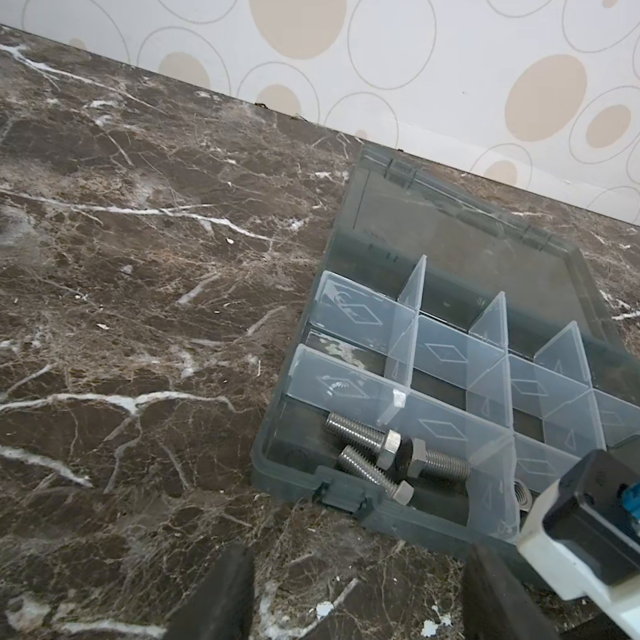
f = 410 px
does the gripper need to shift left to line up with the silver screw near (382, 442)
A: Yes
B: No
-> B: No
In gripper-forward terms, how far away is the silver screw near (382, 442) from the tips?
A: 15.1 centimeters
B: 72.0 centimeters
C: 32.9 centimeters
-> A: 15.1 centimeters
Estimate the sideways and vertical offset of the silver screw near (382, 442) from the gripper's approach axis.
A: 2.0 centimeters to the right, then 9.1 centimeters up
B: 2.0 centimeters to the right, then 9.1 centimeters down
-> B: 2.0 centimeters to the right, then 9.1 centimeters down
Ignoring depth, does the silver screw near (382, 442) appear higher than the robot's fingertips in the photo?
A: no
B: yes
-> B: yes
